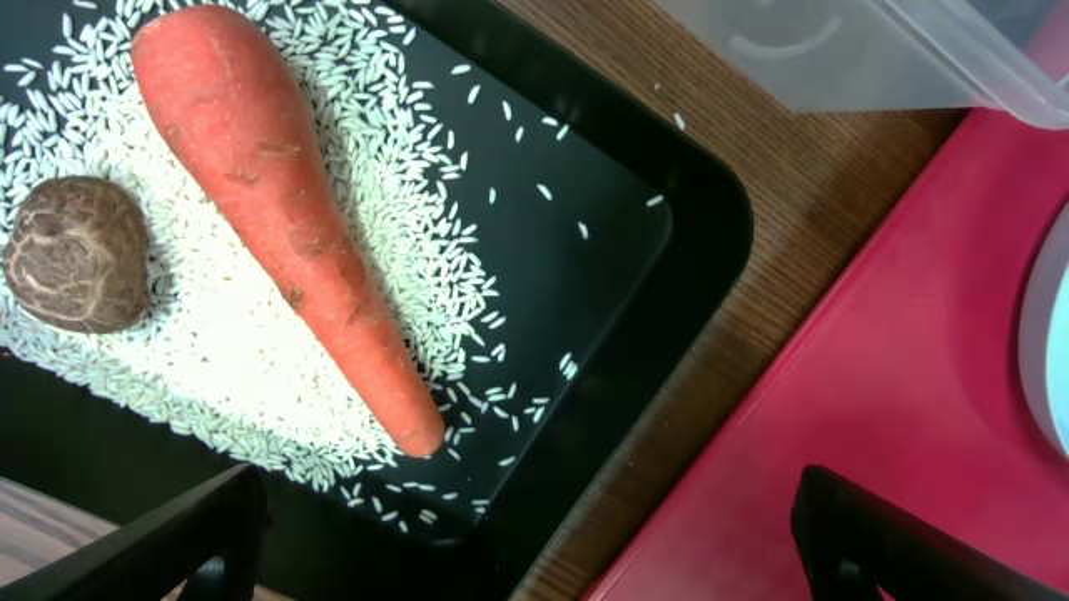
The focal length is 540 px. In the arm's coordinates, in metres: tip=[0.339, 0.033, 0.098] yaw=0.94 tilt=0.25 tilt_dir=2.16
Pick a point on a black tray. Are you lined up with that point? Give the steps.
Black tray: pixel (643, 282)
Going straight down, the gripper lands at: (507, 331)
Gap right in the image ≈ 0.050 m
Gap up in the image ≈ 0.018 m
Image right, in the arm's axes = (cos(yaw), sin(yaw)) = (cos(0.94), sin(0.94)) = (0.590, 0.808)
Image up, in the arm's axes = (-sin(yaw), cos(yaw)) = (-0.808, 0.590)
Move = gap right × image right + gap up × image up = 0.050 × (0.590, 0.808) + 0.018 × (-0.808, 0.590) = (0.015, 0.051) m
New position = tip + move = (0.339, 0.033) + (0.015, 0.051) = (0.354, 0.084) m
Length of the move = √(0.015² + 0.051²) = 0.053 m
Lined up (within 0.02 m)? 0.053 ≥ 0.02, so no
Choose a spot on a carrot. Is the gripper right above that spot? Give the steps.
Carrot: pixel (227, 106)
Going straight down, the gripper lands at: (507, 331)
Gap right in the image ≈ -0.072 m
Gap up in the image ≈ 0.072 m
Image right, in the arm's axes = (cos(yaw), sin(yaw)) = (cos(0.94), sin(0.94)) = (0.590, 0.808)
Image up, in the arm's axes = (-sin(yaw), cos(yaw)) = (-0.808, 0.590)
Move = gap right × image right + gap up × image up = -0.072 × (0.590, 0.808) + 0.072 × (-0.808, 0.590) = (-0.101, -0.016) m
New position = tip + move = (0.339, 0.033) + (-0.101, -0.016) = (0.238, 0.017) m
Length of the move = √((-0.101)² + (-0.016)²) = 0.102 m
Lined up (within 0.02 m)? 0.102 ≥ 0.02, so no
